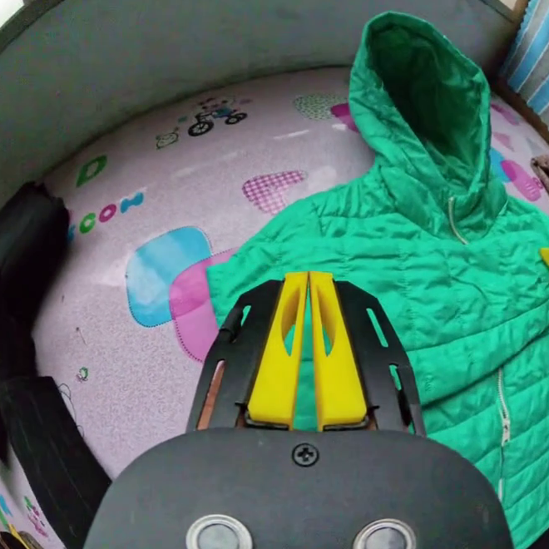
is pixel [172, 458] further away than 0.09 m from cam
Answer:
no
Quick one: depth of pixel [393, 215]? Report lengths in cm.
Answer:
24.3 cm.
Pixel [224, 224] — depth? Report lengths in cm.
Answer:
Somewhere near 29.8 cm.
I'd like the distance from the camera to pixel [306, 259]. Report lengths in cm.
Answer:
Approximately 21.2 cm.
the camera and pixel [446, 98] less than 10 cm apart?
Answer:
no
